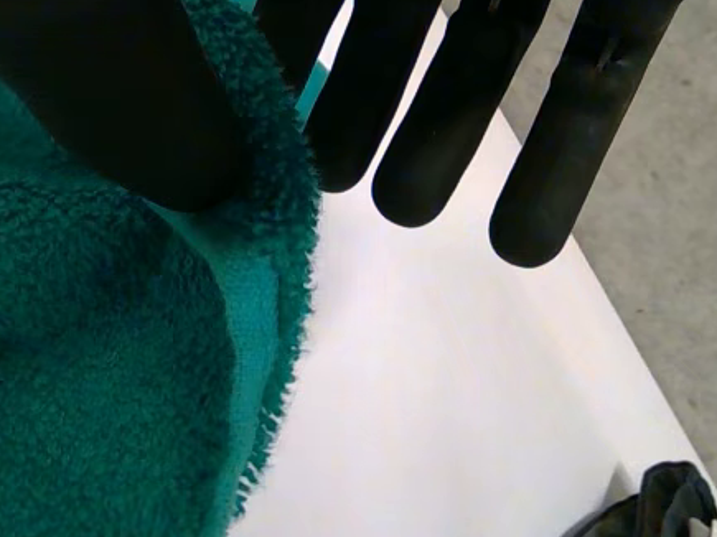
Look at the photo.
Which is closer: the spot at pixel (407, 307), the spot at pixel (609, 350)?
spot at pixel (407, 307)

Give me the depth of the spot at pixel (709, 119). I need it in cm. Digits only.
52.5

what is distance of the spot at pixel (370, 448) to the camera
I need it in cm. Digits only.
26.4

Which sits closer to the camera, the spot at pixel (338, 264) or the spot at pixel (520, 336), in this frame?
spot at pixel (338, 264)

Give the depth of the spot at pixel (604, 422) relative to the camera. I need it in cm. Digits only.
46.3

